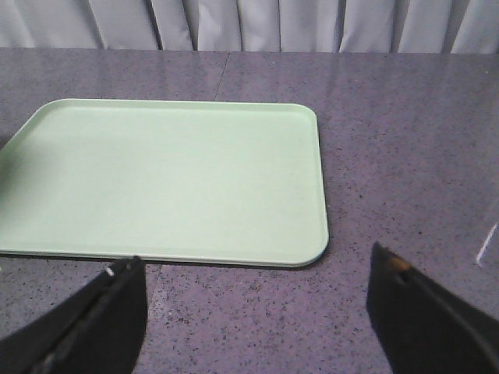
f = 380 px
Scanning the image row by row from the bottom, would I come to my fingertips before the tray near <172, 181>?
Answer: yes
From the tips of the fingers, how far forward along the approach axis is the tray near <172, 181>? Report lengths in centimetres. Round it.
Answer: 29
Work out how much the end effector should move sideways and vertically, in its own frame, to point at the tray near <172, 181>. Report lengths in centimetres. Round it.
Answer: 9 left, then 8 down
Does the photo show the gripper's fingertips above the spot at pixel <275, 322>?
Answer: yes
